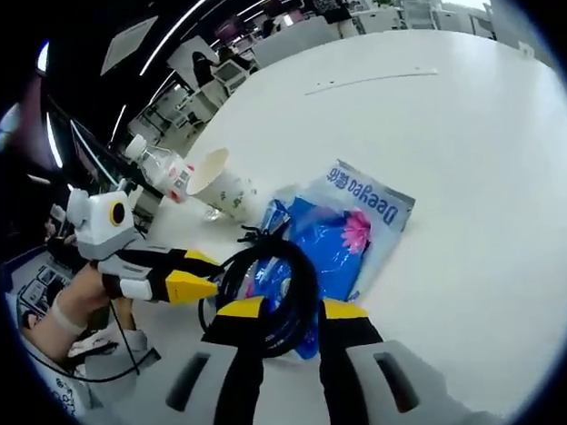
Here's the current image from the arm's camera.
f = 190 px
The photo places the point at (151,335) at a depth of 24 cm.
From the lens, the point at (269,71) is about 69 cm away.
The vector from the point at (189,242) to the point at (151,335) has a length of 21 cm.
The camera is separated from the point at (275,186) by 25 cm.
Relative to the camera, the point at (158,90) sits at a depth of 348 cm.
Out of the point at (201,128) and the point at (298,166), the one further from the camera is the point at (201,128).
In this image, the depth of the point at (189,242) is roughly 30 cm.
